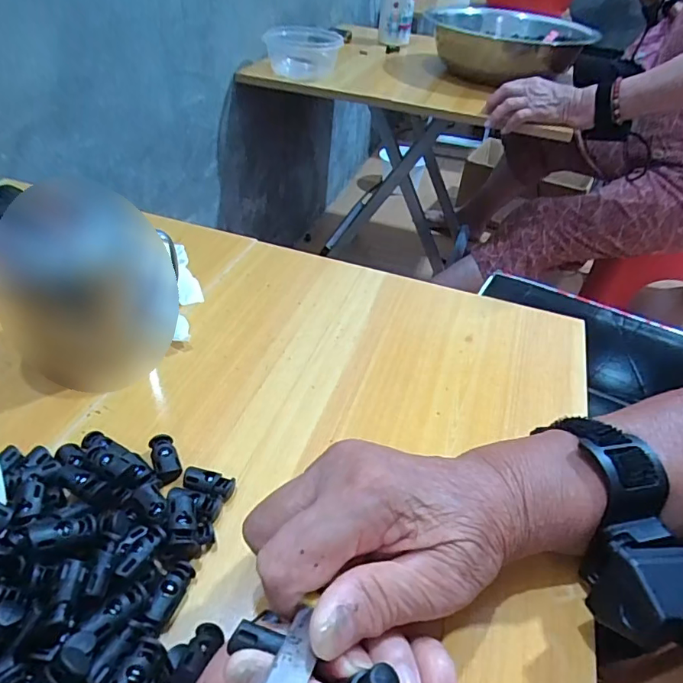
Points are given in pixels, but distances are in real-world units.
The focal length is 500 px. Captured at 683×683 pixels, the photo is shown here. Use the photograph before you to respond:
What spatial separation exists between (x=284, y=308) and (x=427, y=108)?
0.59 meters

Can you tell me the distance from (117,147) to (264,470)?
1.855 ft

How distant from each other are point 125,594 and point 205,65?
80.6 cm

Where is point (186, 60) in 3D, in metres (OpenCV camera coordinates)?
(-0.233, -0.421, 0.755)

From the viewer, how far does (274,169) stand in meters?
1.15

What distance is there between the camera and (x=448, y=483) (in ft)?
0.71

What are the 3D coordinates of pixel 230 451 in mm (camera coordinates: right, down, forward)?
(-66, 65, 298)

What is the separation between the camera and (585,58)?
140.1cm

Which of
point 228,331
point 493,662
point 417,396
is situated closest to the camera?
point 493,662

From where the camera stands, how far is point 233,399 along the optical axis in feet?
1.08

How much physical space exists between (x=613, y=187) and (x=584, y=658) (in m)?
0.90

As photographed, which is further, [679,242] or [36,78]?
[679,242]

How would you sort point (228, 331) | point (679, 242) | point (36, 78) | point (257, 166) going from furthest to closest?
point (257, 166), point (679, 242), point (36, 78), point (228, 331)

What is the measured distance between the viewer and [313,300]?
40.7cm

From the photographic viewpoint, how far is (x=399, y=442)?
0.31 metres

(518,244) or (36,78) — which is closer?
(36,78)

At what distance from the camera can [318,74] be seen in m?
0.87

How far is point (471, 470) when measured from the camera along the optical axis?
0.23 m

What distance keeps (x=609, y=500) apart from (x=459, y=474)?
7.1cm

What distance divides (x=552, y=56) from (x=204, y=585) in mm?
1027

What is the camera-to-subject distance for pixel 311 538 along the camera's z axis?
18.0cm

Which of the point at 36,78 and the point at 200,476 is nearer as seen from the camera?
the point at 200,476

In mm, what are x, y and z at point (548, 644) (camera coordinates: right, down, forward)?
(94, 138, 229)
